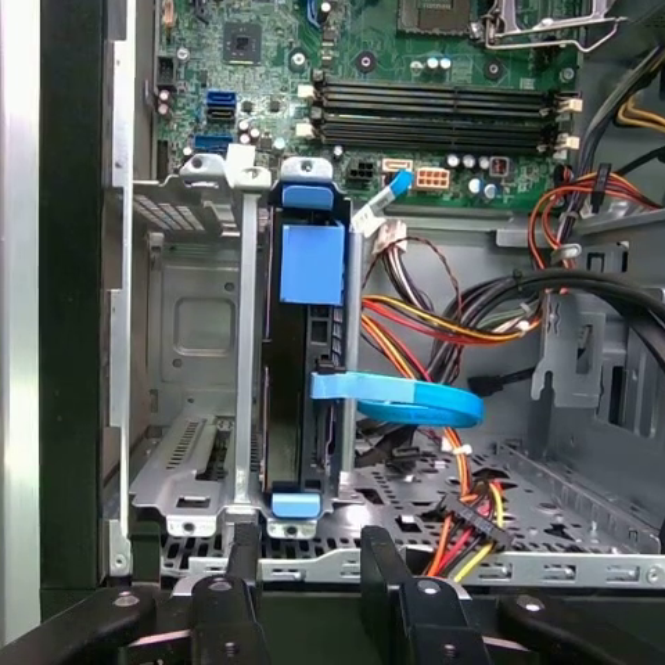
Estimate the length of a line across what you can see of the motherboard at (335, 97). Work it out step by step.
Real span: about 23.7 cm
Endpoints: (155, 90), (578, 108)
Apparent span = sqrt((578 - 155)^2 + (108 - 90)^2) = 423 px
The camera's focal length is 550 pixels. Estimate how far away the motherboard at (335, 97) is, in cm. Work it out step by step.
Depth = focal length * real span / apparent span = 550 * 23.7 / 423 = 30.8 cm
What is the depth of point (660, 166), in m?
0.335
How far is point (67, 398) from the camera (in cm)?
17.0
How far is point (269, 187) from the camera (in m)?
0.182
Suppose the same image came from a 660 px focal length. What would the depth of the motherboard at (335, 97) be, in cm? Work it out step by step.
Depth = focal length * real span / apparent span = 660 * 23.7 / 423 = 37.0 cm
